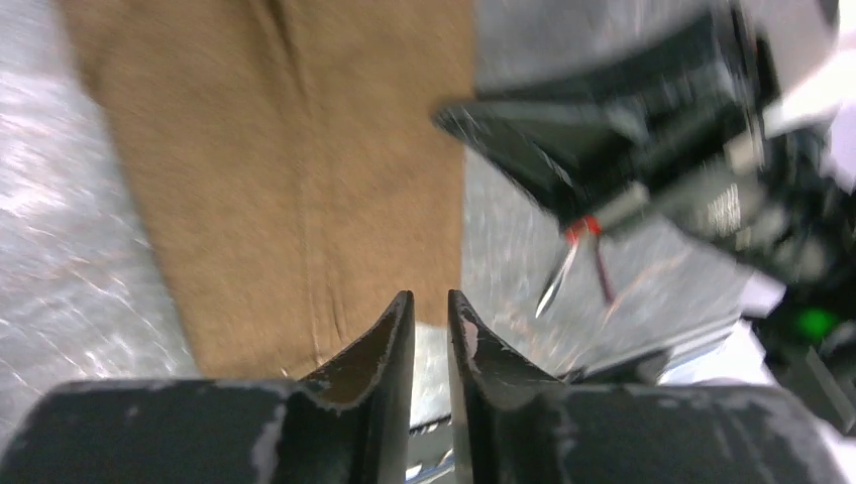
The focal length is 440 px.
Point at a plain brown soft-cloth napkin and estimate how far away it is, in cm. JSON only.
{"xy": [269, 96], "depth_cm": 18.8}
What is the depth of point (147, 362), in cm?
22.3
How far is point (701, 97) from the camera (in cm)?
15.1
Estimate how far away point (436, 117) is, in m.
0.212
